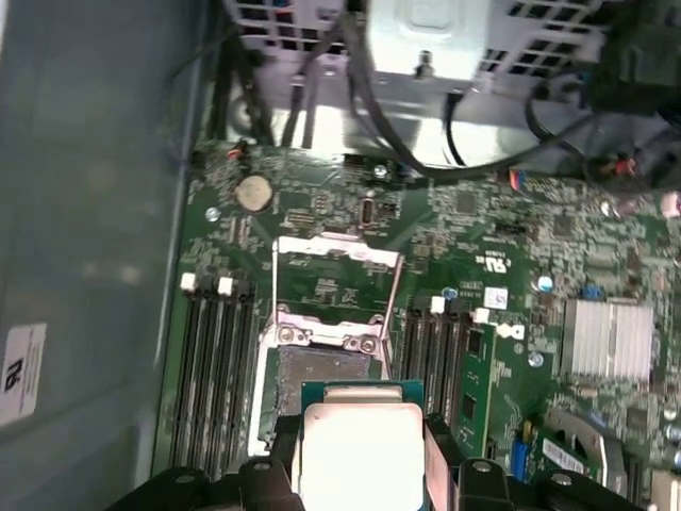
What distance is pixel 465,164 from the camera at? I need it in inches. 9.9
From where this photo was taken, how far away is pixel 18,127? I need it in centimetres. 11.9
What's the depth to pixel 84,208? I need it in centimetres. 15.5
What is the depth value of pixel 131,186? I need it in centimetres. 18.7
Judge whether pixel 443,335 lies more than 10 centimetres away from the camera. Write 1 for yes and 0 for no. 1
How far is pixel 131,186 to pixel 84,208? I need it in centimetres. 3.5
